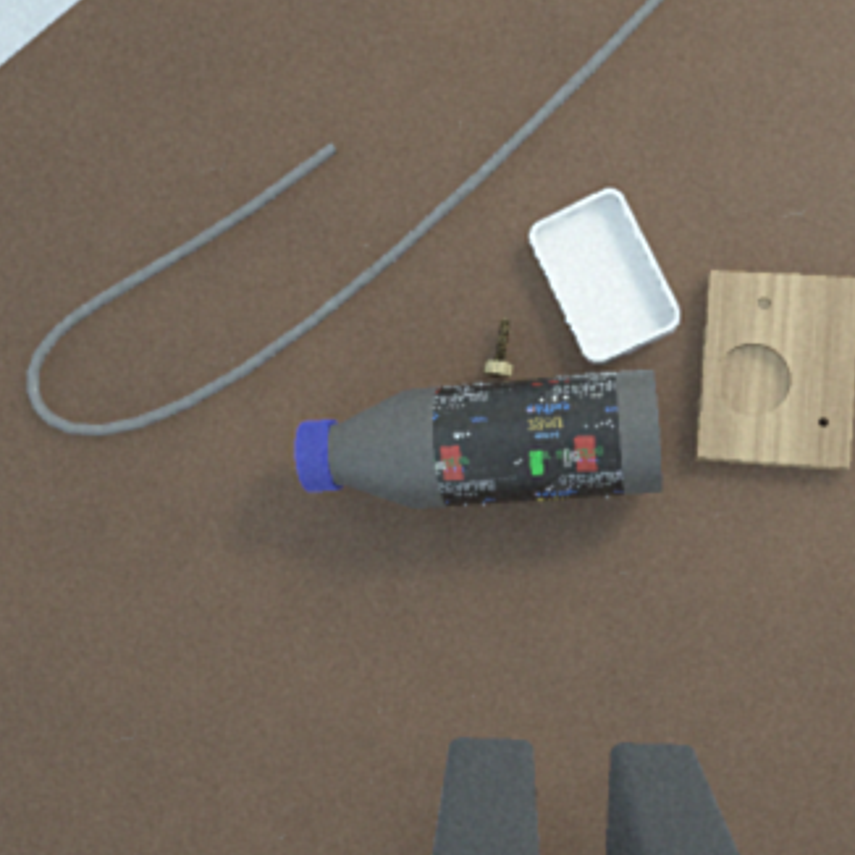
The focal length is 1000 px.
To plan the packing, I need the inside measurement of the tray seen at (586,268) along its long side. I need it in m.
0.065 m
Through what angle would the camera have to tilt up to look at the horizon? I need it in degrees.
76 deg
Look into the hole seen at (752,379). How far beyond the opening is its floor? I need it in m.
0.005 m
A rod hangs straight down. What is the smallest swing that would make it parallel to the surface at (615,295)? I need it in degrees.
90 deg
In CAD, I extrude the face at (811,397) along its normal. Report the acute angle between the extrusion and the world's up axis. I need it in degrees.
0 deg
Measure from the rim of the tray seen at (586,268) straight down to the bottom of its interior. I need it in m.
0.008 m
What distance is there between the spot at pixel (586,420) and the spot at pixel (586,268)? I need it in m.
0.090 m
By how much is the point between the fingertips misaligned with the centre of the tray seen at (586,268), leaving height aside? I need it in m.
0.162 m
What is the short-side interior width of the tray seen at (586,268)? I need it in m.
0.041 m
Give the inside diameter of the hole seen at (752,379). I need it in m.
0.031 m
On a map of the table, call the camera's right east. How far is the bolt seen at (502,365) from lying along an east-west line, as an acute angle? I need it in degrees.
81 deg
